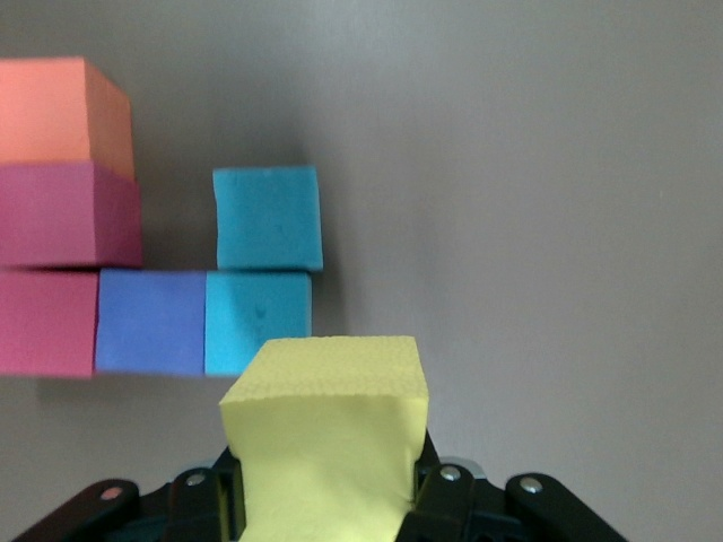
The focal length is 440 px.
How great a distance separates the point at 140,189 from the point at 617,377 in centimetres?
37.6

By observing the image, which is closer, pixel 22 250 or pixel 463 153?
pixel 22 250

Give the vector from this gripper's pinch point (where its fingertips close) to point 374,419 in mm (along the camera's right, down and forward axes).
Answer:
(14, -19, -43)

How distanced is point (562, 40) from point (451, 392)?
276 millimetres

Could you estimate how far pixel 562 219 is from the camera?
0.325m

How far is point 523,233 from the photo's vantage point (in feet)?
1.059

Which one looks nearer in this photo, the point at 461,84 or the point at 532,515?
the point at 532,515

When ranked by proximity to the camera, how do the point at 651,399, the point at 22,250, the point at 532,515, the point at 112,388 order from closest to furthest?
1. the point at 532,515
2. the point at 22,250
3. the point at 112,388
4. the point at 651,399

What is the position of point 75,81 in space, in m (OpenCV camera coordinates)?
(-0.168, -0.111, 0.252)

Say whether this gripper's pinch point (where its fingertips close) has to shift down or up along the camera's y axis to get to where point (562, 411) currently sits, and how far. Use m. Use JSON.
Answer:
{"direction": "down", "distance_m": 0.043}

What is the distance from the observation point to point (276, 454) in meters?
0.123

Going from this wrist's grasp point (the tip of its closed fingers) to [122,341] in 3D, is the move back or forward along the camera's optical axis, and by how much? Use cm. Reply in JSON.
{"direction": "forward", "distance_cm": 8.1}

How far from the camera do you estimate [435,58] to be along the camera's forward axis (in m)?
0.321

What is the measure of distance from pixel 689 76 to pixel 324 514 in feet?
1.308

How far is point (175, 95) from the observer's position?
312 mm

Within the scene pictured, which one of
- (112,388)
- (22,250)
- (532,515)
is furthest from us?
(112,388)

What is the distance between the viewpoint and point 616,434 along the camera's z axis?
0.325 metres

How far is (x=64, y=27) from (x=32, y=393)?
0.854ft

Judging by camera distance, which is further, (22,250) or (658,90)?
(658,90)

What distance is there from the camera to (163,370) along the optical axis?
24.6 cm

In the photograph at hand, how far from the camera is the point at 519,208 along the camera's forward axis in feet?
1.059

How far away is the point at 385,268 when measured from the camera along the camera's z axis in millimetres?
318

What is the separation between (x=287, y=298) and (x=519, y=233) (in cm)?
18.0

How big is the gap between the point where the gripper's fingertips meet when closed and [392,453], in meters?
0.047

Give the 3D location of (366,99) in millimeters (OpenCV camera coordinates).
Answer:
(2, -126, 318)

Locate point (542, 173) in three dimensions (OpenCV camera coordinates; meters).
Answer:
(0.133, -0.074, 0.325)

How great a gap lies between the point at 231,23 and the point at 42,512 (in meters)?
0.370
